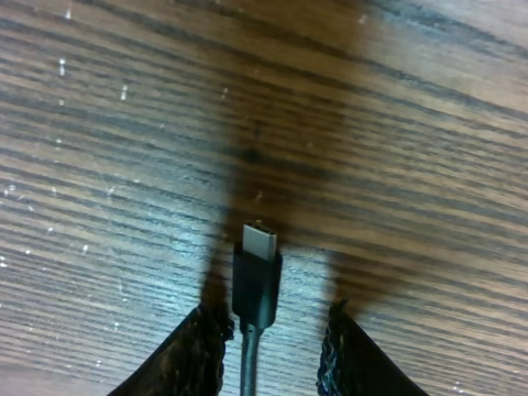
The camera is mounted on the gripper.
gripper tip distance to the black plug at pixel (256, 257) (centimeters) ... 2.2
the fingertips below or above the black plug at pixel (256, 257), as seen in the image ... below
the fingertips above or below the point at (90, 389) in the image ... above
